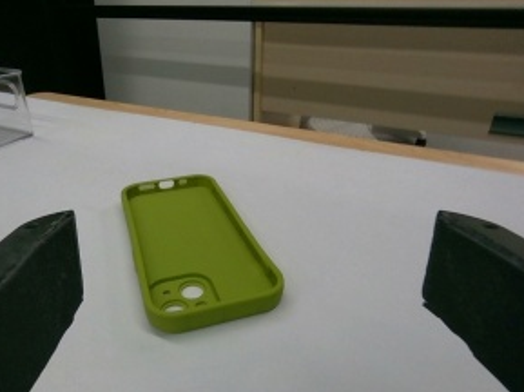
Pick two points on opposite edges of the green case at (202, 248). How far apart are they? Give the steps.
Actual span ≈ 7.7 cm
Endpoints: (134, 263), (253, 237)
Span in the image = √((253 - 134)² + (263 - 237)²) = 122 px
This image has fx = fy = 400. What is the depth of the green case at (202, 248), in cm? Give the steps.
Depth = focal length · actual span / span in the image = 400 · 7.7 / 122 = 25.2 cm
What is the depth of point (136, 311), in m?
0.214
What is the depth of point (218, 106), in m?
1.642
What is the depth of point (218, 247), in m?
0.260
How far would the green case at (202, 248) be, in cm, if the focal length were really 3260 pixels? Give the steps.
Depth = focal length · actual span / span in the image = 3260 · 7.7 / 122 = 205.8 cm
